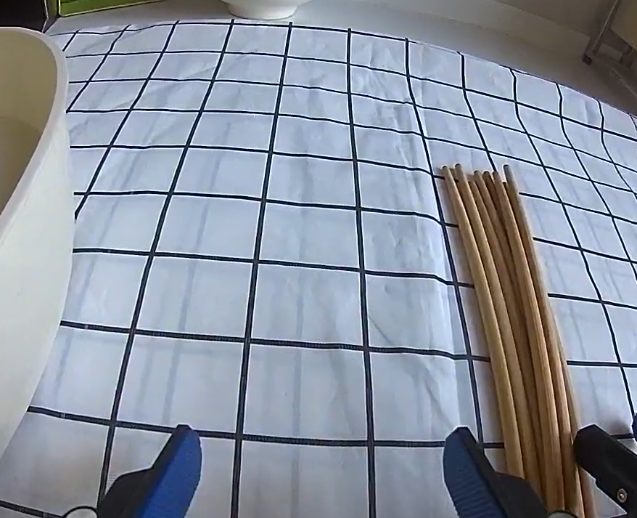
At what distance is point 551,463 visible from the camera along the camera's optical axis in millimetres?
143

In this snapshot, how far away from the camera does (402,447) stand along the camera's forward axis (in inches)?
5.80

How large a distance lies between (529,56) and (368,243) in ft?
1.320

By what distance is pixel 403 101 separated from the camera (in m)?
0.298

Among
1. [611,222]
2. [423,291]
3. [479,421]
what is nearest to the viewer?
[479,421]

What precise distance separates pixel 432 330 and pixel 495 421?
4.7 centimetres

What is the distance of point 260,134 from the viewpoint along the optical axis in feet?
0.818

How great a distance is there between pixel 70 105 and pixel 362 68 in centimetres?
20.9

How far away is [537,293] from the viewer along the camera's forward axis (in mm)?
192

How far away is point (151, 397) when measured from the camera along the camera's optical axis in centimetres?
14.7

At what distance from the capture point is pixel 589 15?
0.450 meters

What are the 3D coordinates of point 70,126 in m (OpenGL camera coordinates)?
(-0.155, 0.088, -0.241)

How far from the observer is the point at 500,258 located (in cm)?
20.9

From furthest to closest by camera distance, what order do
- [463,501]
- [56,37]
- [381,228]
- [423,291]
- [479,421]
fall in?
1. [56,37]
2. [381,228]
3. [423,291]
4. [479,421]
5. [463,501]

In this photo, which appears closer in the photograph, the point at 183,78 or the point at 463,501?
the point at 463,501

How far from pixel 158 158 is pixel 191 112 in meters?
0.048

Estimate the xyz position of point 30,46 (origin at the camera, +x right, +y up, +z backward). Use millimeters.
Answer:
(-135, 106, -161)

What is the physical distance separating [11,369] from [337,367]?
0.116m

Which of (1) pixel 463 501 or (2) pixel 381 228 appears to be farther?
(2) pixel 381 228

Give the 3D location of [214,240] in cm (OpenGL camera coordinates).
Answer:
(-4.6, 0.9, -19.6)

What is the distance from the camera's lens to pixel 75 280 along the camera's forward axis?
0.174 metres

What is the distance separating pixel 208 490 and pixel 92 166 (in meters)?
0.180

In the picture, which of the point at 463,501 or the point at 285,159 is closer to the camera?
the point at 463,501
